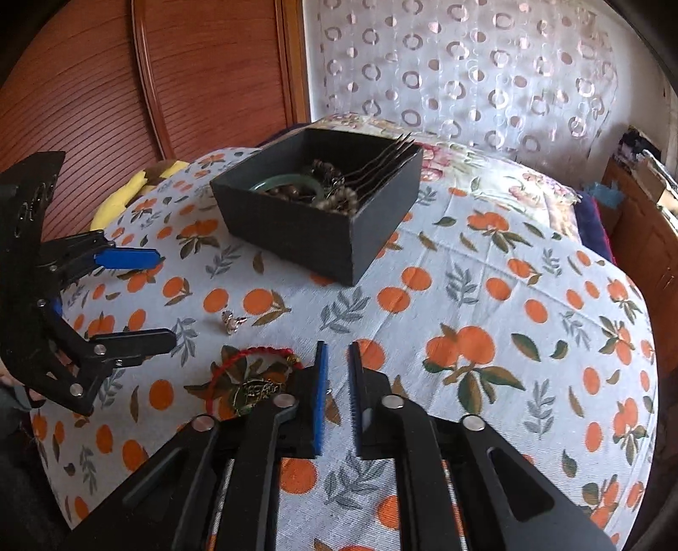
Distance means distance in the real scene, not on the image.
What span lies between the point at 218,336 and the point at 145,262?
106mm

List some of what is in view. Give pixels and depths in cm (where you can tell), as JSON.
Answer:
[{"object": "sheer curtain", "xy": [466, 63]}, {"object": "earring", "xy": [232, 320], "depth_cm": 14.9}, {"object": "bracelet", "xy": [259, 373]}]

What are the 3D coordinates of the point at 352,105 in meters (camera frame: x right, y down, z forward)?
(0.122, -1.494, 1.784)

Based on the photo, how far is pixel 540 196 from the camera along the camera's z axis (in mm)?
760

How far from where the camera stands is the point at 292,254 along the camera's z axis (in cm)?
18.1

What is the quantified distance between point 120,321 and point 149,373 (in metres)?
0.069

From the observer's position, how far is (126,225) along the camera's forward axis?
0.262 meters

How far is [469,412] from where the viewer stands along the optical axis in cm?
11.4

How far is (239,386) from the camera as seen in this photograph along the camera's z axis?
13.2 centimetres

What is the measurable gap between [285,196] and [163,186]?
0.268m

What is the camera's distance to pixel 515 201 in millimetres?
727

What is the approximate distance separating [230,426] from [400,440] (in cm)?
5.3

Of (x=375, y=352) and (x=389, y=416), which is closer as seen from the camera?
(x=389, y=416)

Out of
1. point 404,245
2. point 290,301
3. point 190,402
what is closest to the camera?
point 190,402

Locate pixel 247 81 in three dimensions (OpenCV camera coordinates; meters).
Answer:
(-0.386, -0.874, 0.812)

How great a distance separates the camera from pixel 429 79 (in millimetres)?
1347

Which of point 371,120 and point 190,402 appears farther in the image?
point 371,120

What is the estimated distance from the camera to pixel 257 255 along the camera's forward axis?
0.651ft
